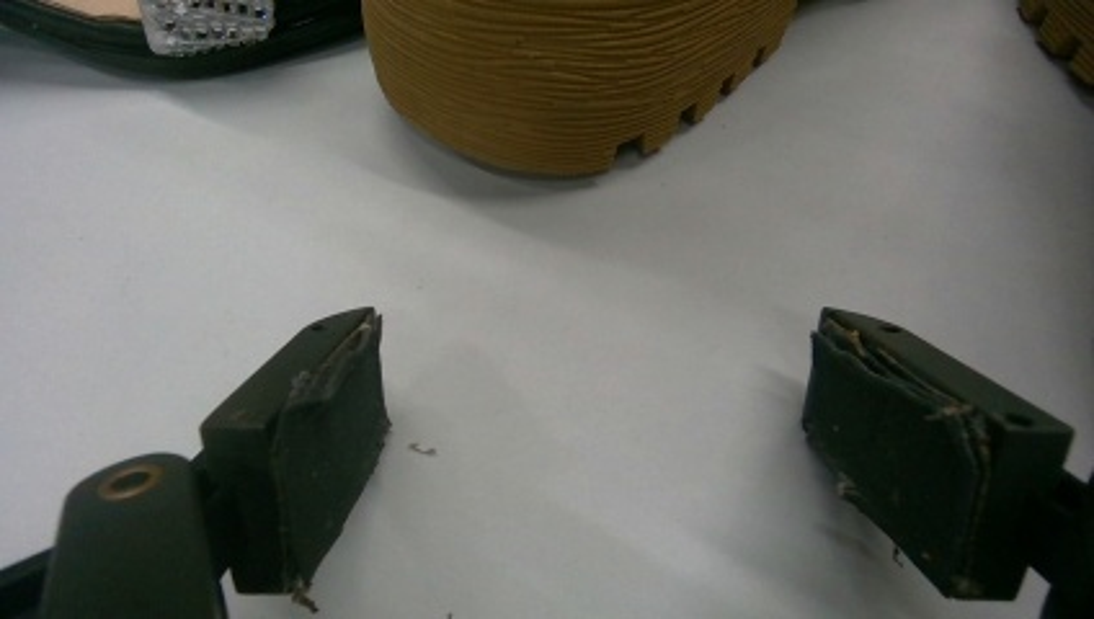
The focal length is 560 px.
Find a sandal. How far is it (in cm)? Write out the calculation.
Pixel: (166, 37)
Edge pixels: (34, 38), (349, 38)
Size in pixels = 349 - 34 = 315 px
Physical size ≈ 9.0 cm
Depth = focal length * physical size / size in pixels = 560 * 9.0 / 315 = 16.0 cm
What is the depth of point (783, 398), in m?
0.11
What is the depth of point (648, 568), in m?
0.09
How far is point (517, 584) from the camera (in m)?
0.09
